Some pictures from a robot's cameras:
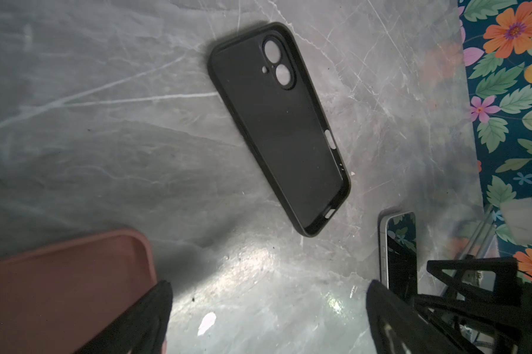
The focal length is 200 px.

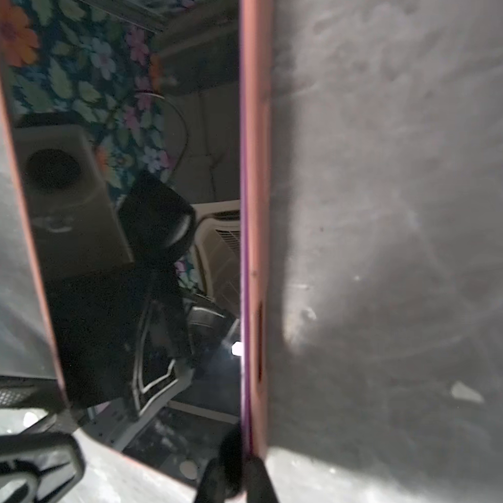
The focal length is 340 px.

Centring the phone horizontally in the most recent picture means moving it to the right.
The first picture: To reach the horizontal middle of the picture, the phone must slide left.
